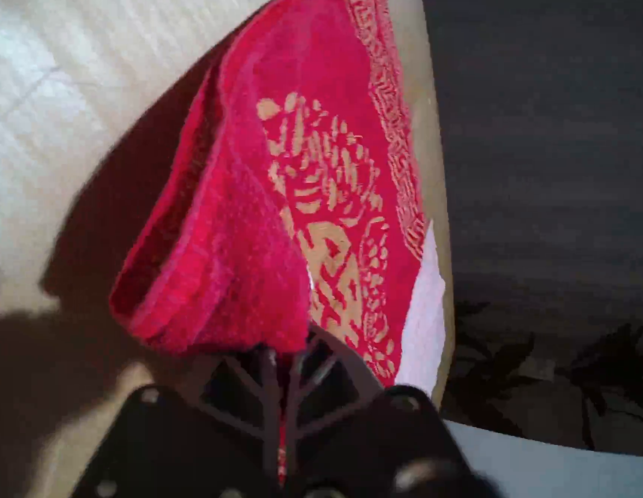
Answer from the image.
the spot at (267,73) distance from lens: 0.158 metres
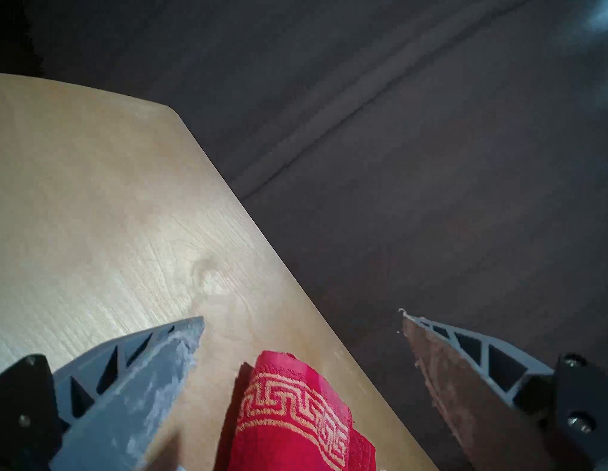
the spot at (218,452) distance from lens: 0.196 metres
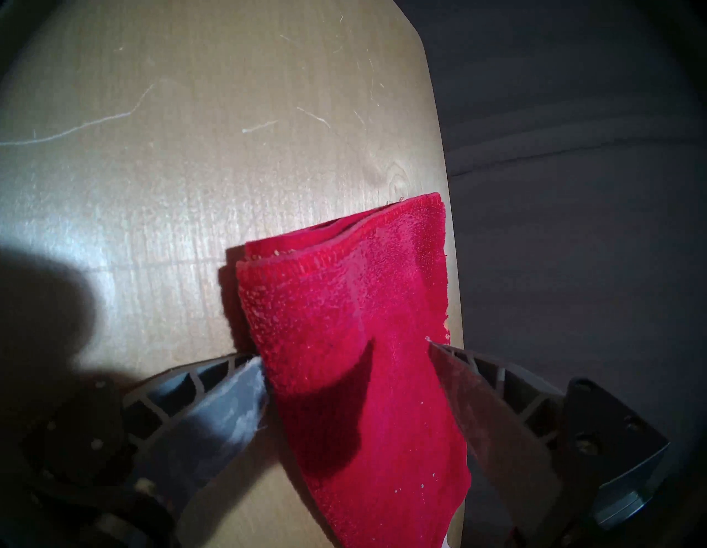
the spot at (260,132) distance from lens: 0.116 metres
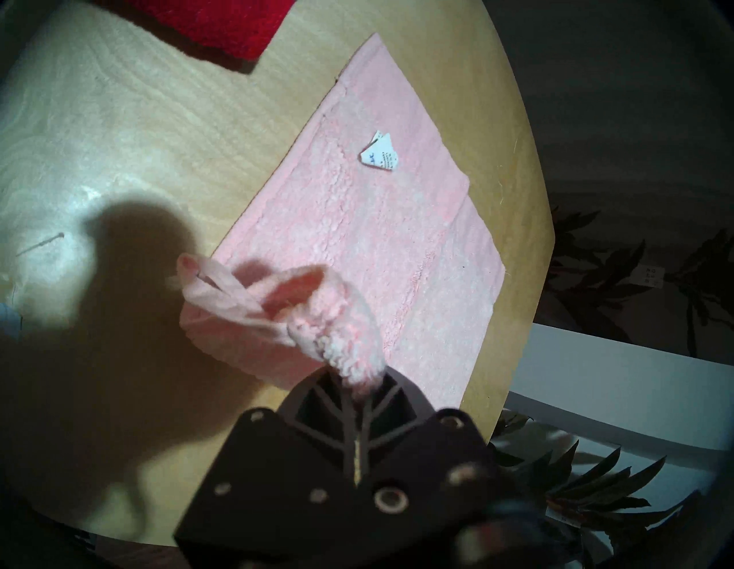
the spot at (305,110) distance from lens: 0.152 metres
